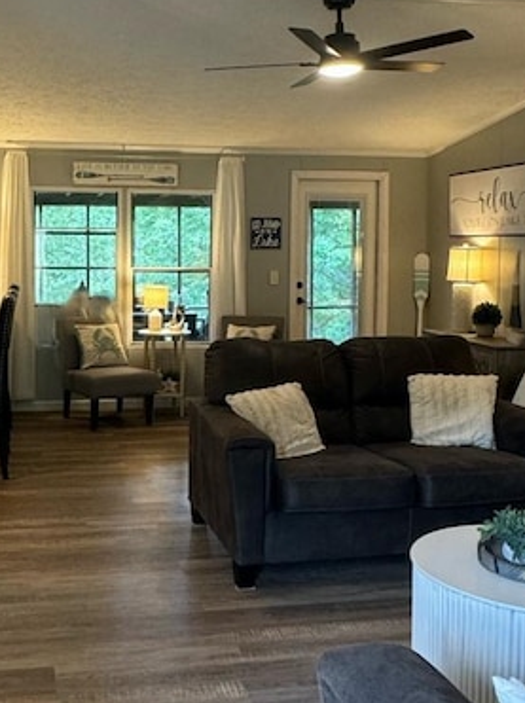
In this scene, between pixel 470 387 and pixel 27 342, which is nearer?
pixel 470 387

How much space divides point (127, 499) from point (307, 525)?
4.62 ft

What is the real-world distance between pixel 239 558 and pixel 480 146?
4.76 m

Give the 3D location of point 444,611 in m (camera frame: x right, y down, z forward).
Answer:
(0.50, 0.73, 2.39)

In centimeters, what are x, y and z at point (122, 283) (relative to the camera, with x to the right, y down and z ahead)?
(-128, -63, 693)

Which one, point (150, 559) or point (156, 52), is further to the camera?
point (156, 52)

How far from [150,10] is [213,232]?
303 centimetres

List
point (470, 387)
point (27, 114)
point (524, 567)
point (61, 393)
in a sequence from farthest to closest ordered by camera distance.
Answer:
point (61, 393) > point (27, 114) > point (470, 387) > point (524, 567)

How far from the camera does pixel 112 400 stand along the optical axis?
6870mm

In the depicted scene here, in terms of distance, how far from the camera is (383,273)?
7659 millimetres

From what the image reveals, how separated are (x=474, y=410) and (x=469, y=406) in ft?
0.10

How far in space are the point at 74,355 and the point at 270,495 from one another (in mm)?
3482

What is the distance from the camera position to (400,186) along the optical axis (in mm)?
7593

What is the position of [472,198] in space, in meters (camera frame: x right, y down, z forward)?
(1.76, -1.34, 6.90)

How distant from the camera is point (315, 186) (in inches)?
291

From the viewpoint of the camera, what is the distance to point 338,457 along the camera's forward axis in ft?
11.9

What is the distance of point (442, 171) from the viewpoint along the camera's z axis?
7.37 meters

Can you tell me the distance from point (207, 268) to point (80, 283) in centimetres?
118

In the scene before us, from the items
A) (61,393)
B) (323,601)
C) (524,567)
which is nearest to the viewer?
(524,567)

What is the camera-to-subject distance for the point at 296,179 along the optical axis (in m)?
7.27

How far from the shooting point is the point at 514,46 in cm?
513

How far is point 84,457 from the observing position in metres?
5.30

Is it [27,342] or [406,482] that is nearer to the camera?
[406,482]
